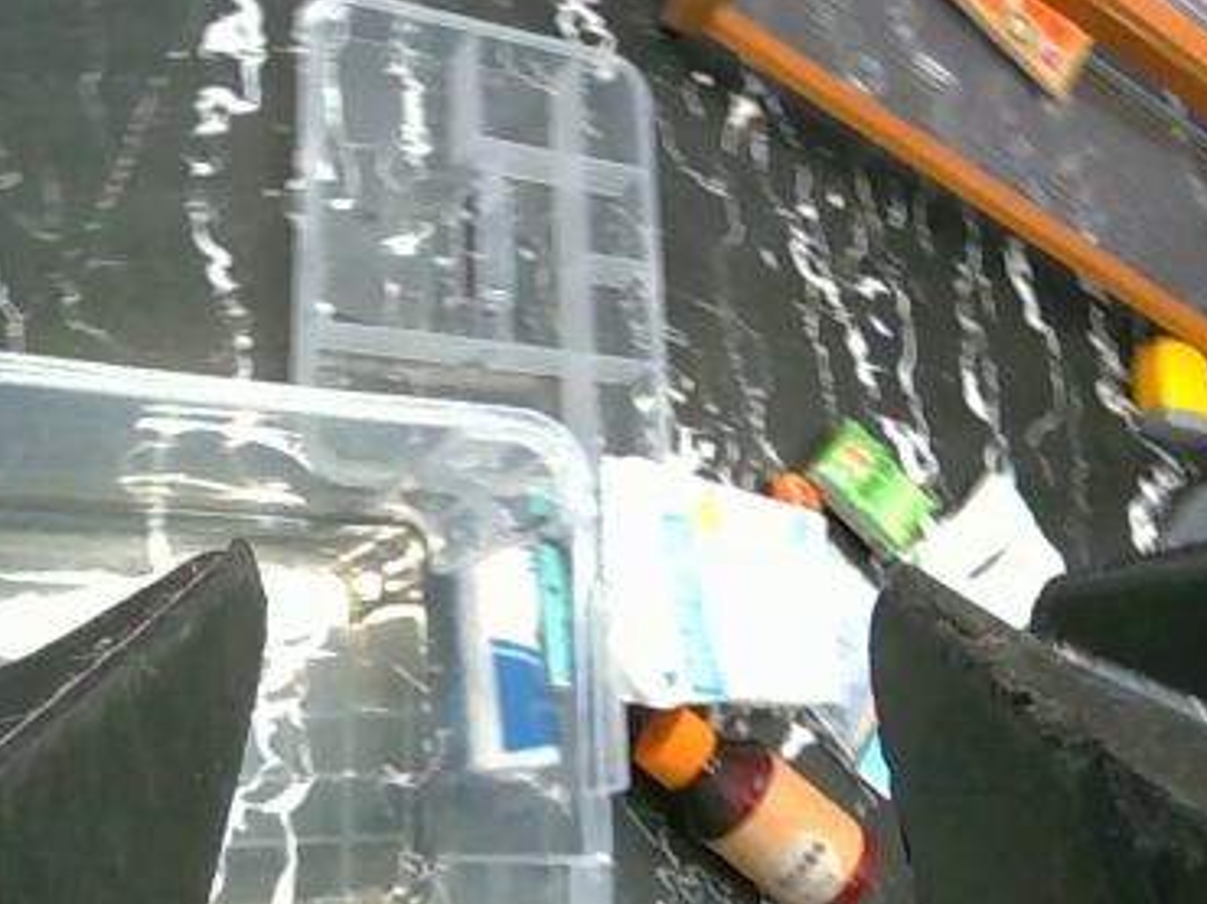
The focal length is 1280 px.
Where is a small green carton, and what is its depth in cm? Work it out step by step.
Position in the image: (853, 471)
Edge pixels: (826, 444), (918, 536)
Size in the image = √((918 - 826)² + (536 - 444)²) = 130 px
Physical size ≈ 6.1 cm
Distance = focal length · physical size / size in the image = 1280 · 6.1 / 130 = 60.1 cm
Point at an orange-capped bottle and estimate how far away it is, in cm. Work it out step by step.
Position in the image: (745, 801)
Edge pixels: (646, 722), (858, 896)
Size in the image = √((858 - 646)² + (896 - 722)²) = 274 px
Physical size ≈ 10.5 cm
Distance = focal length · physical size / size in the image = 1280 · 10.5 / 274 = 49.1 cm
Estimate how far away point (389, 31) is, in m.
0.550
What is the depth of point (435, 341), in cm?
51.7
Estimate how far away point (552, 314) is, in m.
0.531
